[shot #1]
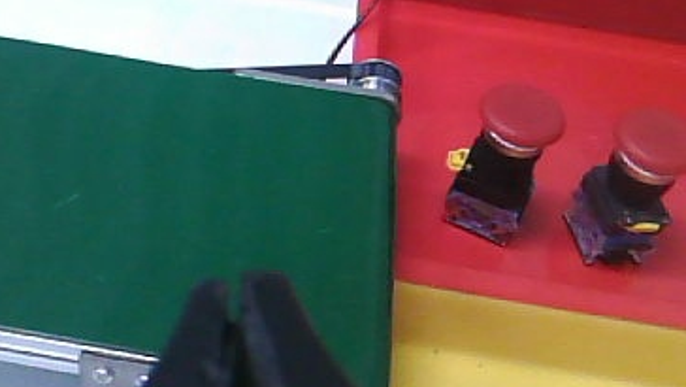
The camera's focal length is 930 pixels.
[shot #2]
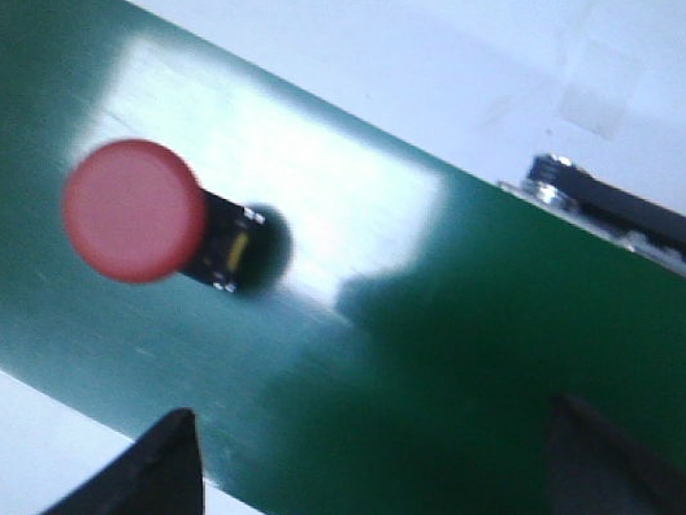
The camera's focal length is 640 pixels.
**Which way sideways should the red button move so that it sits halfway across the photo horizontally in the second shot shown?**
right

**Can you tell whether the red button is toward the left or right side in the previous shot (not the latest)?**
right

